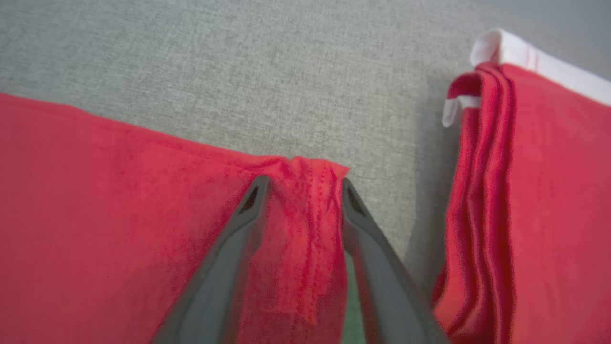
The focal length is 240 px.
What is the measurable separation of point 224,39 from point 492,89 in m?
0.120

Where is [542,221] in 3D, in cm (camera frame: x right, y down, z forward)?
(7.4, 1.6, 6.9)

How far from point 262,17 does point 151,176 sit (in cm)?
10.0

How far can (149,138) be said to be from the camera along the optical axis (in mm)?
96

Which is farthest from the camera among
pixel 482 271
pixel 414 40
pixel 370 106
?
pixel 414 40

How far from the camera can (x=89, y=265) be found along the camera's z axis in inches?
3.14

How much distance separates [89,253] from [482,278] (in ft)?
0.432

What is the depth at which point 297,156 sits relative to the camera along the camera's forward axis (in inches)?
4.11

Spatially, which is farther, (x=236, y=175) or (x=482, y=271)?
(x=236, y=175)

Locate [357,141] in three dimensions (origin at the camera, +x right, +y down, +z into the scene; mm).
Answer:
(25, -13, 110)

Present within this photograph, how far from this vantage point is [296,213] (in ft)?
0.312

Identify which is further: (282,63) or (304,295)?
(282,63)

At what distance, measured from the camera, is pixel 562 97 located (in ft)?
0.278

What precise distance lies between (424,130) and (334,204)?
0.063 m

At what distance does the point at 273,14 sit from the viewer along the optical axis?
0.129m

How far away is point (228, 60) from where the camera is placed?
11.5cm

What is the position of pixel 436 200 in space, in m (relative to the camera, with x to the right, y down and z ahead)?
(0.061, 0.015, 0.107)

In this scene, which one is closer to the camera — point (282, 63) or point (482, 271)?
point (482, 271)

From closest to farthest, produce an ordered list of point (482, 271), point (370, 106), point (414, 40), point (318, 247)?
point (482, 271) → point (318, 247) → point (370, 106) → point (414, 40)

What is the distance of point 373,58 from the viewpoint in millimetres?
128

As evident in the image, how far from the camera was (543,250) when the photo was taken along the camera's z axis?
0.217 feet
